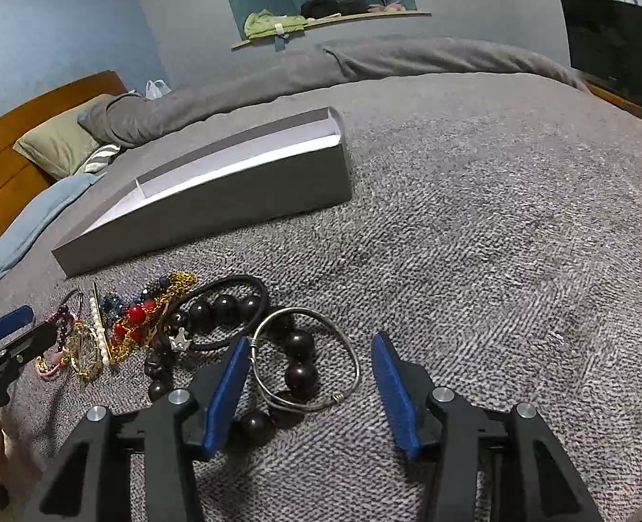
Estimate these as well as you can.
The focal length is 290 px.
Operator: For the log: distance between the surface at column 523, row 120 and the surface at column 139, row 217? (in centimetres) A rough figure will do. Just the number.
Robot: 40
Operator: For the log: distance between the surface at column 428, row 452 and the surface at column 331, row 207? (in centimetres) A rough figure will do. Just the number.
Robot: 14
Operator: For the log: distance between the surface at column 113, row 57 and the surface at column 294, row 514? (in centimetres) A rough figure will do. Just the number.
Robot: 246
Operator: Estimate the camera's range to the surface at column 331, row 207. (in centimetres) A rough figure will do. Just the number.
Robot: 17
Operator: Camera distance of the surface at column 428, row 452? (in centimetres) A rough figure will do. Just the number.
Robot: 6
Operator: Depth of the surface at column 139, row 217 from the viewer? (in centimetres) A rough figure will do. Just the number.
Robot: 18
